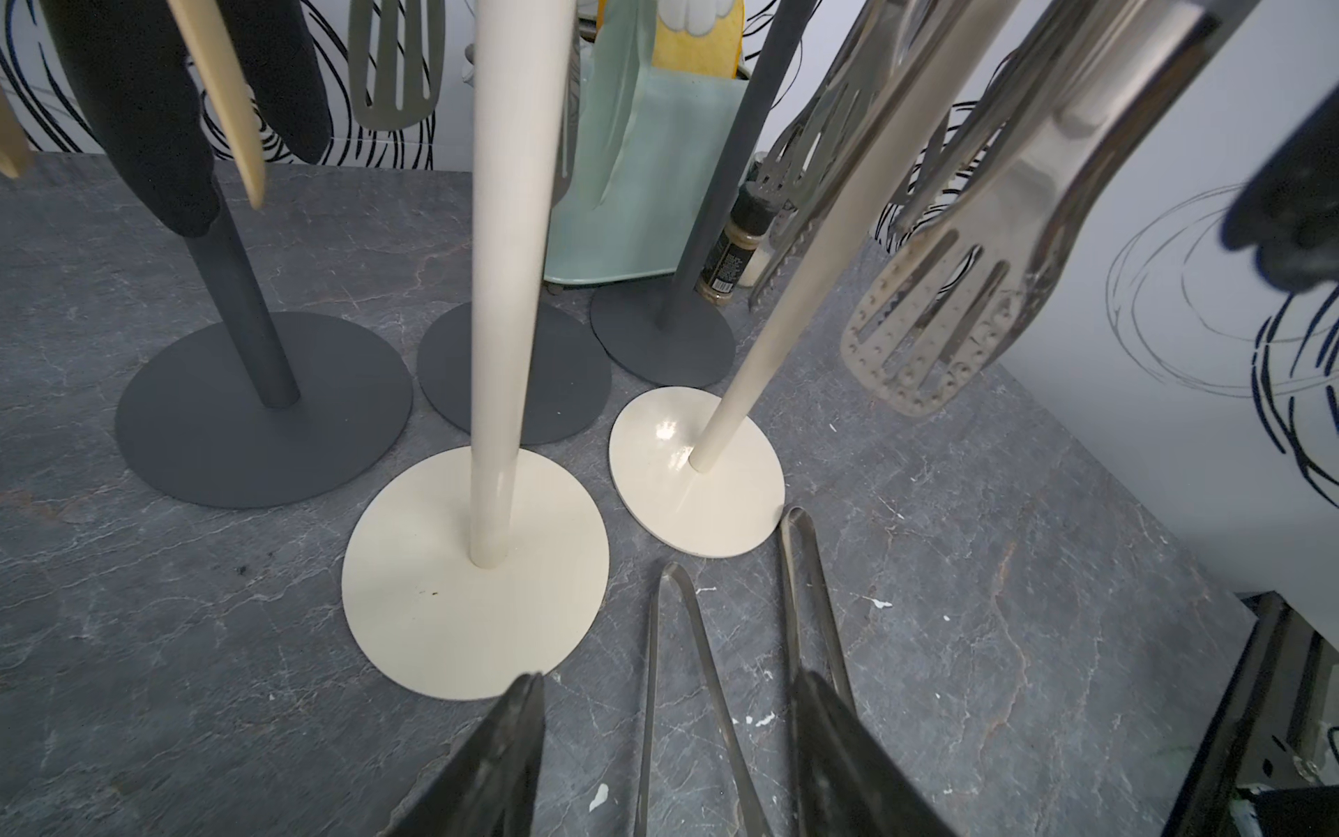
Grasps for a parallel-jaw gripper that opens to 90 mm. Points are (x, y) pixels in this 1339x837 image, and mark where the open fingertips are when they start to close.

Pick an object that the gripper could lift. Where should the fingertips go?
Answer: [[769, 585], [833, 595]]

